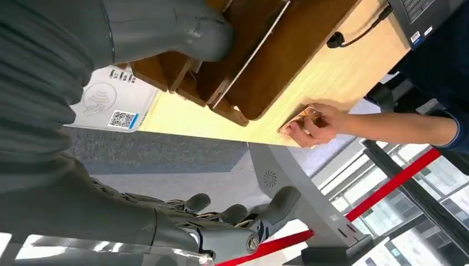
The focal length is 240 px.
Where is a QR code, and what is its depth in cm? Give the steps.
Location: (123, 119)
Opposite edges: (111, 117), (134, 121)
Span in the image = √((134 − 111)² + (121 − 117)²) = 23 px
True span ≈ 2.4 cm
Depth = focal length × true span ÷ span in the image = 240 × 2.4 ÷ 23 = 25.0 cm
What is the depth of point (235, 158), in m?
2.172
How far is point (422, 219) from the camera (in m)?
2.713
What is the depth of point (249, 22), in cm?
14.4
